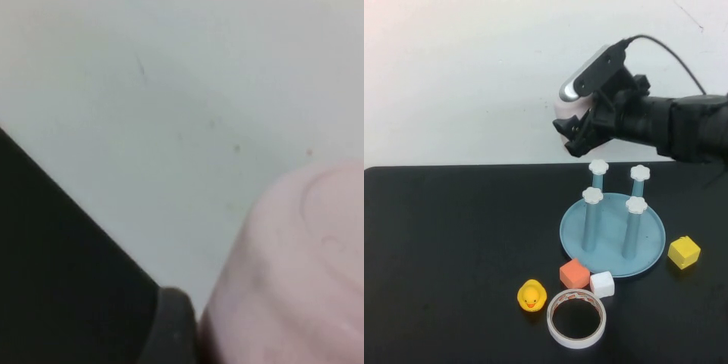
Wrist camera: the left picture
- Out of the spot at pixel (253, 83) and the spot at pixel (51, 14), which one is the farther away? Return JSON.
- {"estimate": "spot at pixel (51, 14)"}
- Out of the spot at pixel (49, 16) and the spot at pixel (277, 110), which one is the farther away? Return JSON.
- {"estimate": "spot at pixel (49, 16)"}
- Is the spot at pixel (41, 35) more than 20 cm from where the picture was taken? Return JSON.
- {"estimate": true}
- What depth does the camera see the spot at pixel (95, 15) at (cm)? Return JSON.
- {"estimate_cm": 31.6}
